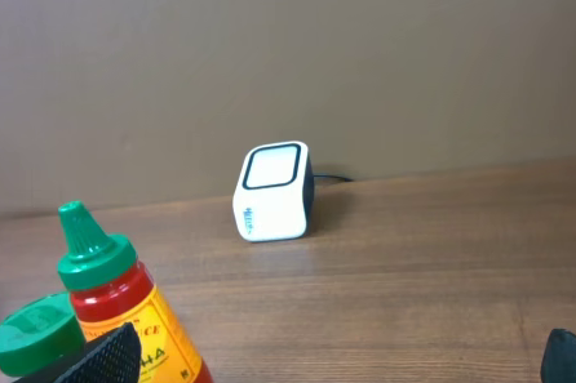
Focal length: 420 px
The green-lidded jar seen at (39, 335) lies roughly 11.8 in from the fingertips.
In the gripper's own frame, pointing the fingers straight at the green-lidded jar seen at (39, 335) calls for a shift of 8.4 in left and 5.6 in down.
